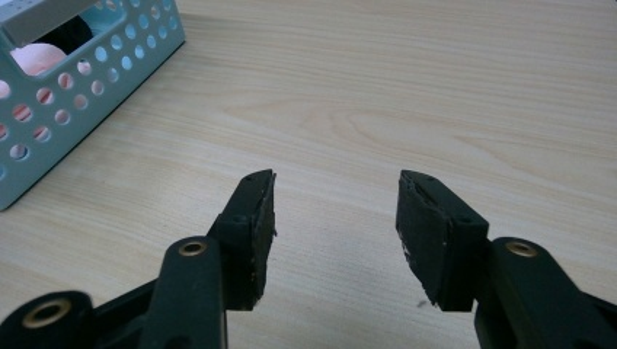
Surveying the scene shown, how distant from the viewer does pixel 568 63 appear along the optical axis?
0.25 metres

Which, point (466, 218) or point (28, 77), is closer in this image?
point (466, 218)

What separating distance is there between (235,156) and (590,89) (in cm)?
25.9

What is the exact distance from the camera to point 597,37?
0.894 ft

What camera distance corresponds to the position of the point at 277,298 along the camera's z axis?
0.471 feet

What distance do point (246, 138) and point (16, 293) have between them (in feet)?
0.45

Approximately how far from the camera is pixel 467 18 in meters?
0.30

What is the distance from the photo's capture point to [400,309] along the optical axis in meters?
0.14

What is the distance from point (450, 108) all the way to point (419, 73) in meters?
0.04

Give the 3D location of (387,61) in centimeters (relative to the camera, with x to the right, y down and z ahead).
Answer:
(6.6, -9.3, 25.7)

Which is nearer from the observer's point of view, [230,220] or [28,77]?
[230,220]

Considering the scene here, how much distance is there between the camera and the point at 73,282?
0.493 feet

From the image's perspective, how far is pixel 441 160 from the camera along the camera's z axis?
0.630 feet

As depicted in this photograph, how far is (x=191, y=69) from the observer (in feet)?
0.84

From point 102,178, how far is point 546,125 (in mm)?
285

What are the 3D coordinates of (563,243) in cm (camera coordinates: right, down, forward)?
(12.9, 3.4, 15.7)

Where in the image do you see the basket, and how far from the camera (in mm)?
(80, 93), 196 mm

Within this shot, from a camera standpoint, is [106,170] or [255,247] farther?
[106,170]

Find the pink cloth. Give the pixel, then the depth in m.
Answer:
(40,58), 0.217 m
